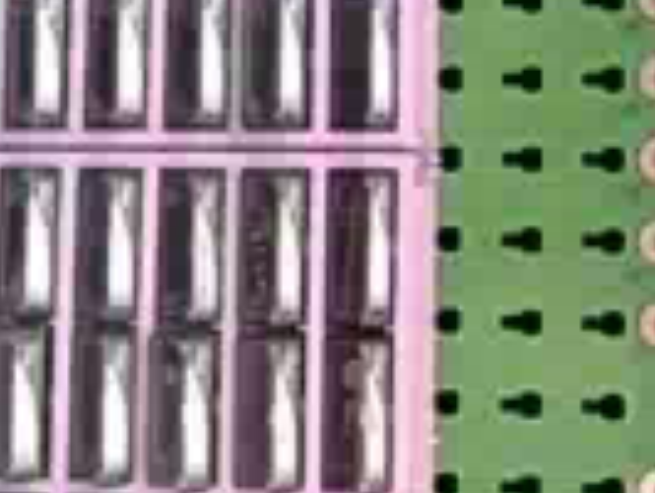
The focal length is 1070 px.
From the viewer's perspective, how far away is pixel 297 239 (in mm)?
512

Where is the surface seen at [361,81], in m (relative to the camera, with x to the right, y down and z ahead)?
(0.018, -0.081, 0.515)

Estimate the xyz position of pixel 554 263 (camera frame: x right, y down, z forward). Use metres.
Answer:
(0.139, 0.010, 0.647)

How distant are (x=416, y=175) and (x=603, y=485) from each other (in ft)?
0.821

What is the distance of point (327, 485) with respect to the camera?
518mm

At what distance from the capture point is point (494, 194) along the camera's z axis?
2.142ft

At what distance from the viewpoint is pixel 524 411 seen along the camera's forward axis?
0.675 m

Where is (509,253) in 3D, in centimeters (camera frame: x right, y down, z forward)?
(11.3, 0.4, 65.1)

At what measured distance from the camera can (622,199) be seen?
2.096ft

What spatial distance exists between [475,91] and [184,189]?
214mm

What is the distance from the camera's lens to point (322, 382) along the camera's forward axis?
51.6 centimetres

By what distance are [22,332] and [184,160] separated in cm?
11.5

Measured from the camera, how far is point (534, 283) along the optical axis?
64.9 cm

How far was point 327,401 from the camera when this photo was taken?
0.518 m

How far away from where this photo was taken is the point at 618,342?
2.099 ft

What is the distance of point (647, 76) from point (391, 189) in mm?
220

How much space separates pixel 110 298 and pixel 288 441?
0.110 meters

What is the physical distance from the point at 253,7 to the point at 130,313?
160 millimetres
